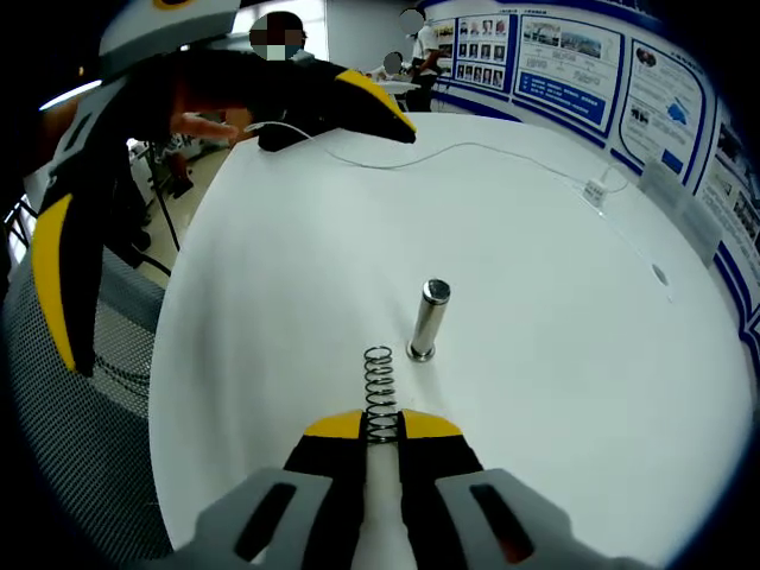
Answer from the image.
the spring - width:
0.6 in
